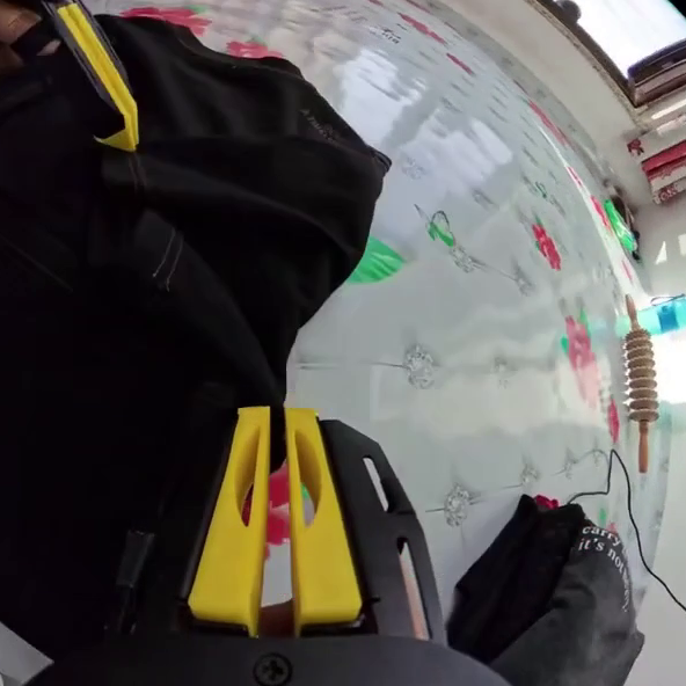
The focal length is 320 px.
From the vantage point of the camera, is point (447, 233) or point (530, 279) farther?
point (530, 279)

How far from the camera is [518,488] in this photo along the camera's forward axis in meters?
0.31

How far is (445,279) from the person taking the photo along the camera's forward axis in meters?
0.33

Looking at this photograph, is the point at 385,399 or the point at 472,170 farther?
the point at 472,170

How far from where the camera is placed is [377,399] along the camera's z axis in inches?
9.63

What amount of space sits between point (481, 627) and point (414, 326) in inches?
10.57

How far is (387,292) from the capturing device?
28.0 cm

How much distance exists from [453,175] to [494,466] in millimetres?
355

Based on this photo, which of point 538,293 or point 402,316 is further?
point 538,293

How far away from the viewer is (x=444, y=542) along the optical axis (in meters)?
0.25

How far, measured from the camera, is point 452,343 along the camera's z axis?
0.996ft

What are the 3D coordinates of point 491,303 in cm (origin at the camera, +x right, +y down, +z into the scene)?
(16.6, -4.9, 35.8)

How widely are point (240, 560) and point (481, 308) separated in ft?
1.13

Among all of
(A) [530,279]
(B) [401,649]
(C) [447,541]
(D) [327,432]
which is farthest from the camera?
(A) [530,279]

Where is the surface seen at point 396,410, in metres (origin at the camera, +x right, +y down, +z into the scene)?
(0.043, 0.050, 0.251)

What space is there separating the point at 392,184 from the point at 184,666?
1.260ft

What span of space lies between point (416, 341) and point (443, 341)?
0.03m

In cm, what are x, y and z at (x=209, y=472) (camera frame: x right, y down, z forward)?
(-3.6, 3.4, 7.8)

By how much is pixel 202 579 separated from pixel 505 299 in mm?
409

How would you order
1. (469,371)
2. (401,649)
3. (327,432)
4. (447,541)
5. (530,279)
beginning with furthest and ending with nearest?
(530,279), (469,371), (447,541), (327,432), (401,649)

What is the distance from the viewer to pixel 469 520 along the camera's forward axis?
26.6 cm

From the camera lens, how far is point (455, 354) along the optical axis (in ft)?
0.99

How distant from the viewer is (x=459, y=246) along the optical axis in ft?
1.17
